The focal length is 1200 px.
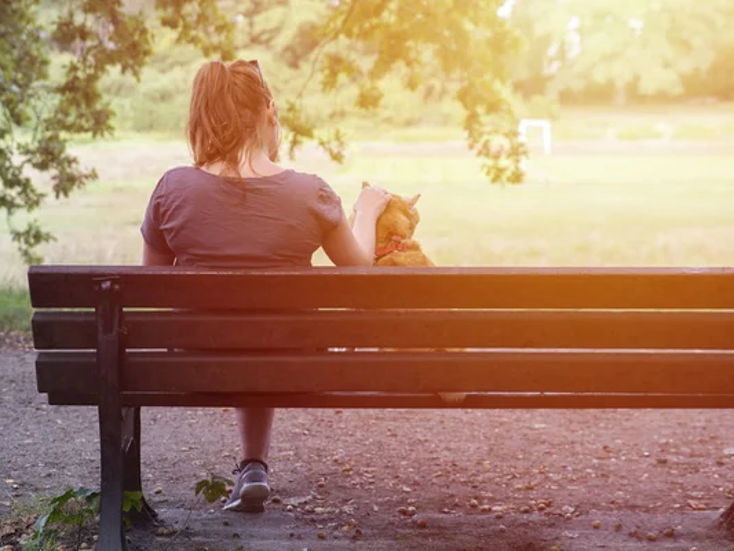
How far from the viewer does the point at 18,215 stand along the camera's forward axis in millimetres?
22502

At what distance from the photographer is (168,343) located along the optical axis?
355 cm

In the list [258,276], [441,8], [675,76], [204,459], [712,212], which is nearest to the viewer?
[258,276]

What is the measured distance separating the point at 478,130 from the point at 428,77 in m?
6.90

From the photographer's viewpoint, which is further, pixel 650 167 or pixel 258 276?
pixel 650 167

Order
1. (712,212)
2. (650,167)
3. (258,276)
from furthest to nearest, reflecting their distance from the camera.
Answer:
(650,167), (712,212), (258,276)

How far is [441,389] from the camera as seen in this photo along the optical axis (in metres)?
3.56

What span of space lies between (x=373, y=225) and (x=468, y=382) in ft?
2.50

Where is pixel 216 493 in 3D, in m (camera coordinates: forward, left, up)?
(3.96, 0.50, -0.72)

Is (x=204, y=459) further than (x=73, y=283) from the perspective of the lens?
Yes

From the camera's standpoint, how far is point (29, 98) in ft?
34.2

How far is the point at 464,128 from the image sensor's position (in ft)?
31.0

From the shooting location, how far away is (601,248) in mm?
20055

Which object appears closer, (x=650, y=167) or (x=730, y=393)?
(x=730, y=393)

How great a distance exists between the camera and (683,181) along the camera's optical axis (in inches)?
984

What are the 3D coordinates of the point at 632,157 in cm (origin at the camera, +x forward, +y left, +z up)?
(2734, -608, 270)

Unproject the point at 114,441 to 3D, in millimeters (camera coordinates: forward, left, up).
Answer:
(3623, 760, -500)

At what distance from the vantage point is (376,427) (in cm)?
619

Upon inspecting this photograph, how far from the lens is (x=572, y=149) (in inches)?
1070

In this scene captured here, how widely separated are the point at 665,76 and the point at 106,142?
11819 mm

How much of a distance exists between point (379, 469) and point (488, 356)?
6.02 feet

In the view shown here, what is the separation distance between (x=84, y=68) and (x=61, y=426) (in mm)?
4458

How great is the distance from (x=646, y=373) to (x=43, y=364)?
1.81m
